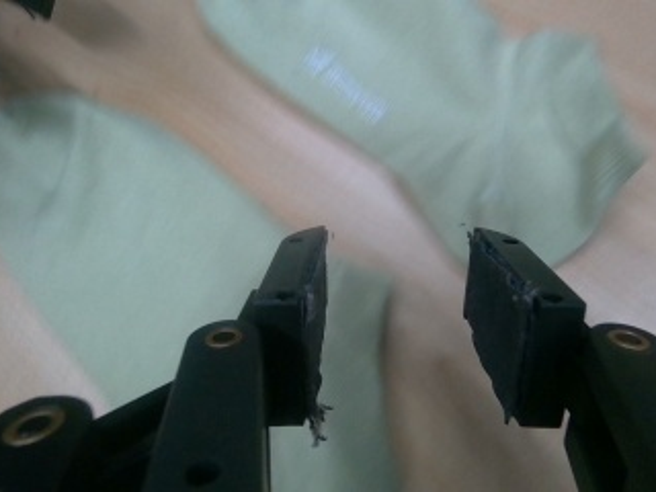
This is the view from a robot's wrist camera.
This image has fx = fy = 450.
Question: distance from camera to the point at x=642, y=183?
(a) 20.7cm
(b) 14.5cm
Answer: (b) 14.5cm

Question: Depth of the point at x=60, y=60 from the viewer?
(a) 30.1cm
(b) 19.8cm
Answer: (b) 19.8cm

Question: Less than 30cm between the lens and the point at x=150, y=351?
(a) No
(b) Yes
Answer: (b) Yes

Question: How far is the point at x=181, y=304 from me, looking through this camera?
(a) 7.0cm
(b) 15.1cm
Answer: (b) 15.1cm

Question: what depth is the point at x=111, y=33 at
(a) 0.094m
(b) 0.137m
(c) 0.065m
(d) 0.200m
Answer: (d) 0.200m

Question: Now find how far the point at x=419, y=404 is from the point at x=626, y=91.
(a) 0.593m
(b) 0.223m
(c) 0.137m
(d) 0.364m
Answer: (c) 0.137m

